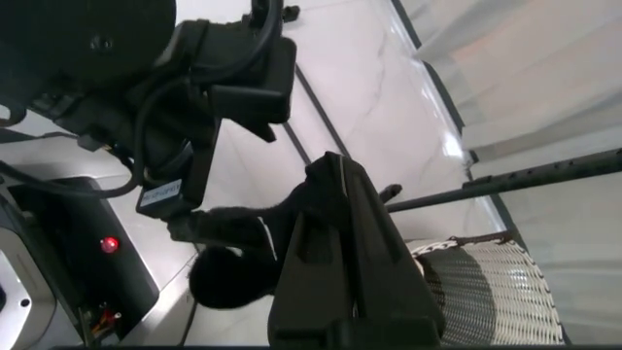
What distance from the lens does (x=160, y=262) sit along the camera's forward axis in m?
0.572

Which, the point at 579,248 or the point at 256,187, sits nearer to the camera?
the point at 256,187

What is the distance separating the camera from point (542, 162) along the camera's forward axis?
104.5cm

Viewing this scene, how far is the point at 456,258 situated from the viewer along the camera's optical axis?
0.841m

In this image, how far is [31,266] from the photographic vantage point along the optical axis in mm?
330

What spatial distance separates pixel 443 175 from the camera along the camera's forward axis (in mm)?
1266

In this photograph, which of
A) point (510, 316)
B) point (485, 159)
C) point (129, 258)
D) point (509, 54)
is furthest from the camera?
point (485, 159)

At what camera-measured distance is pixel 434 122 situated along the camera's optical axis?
51.51 inches

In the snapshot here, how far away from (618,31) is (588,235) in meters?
0.684

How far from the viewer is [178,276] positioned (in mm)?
574

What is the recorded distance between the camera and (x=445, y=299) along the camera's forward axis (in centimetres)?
94.4

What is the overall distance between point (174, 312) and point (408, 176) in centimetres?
91.6

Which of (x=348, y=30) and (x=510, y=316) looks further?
(x=348, y=30)

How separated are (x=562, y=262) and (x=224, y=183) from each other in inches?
51.86

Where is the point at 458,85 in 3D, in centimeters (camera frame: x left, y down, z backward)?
(-61.5, -36.9, -128.2)

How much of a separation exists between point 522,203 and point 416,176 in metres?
0.469

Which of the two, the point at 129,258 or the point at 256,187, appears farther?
the point at 256,187

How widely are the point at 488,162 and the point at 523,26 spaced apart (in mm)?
489

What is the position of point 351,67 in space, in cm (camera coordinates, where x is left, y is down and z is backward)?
(-16.1, -40.5, -118.3)

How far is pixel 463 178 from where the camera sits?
130.8 cm

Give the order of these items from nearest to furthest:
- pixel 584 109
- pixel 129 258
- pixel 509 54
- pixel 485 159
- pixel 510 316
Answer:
pixel 129 258 → pixel 510 316 → pixel 584 109 → pixel 509 54 → pixel 485 159

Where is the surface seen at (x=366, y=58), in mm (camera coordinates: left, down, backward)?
(-228, -453, -1222)

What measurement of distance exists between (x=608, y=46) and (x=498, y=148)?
43.3cm
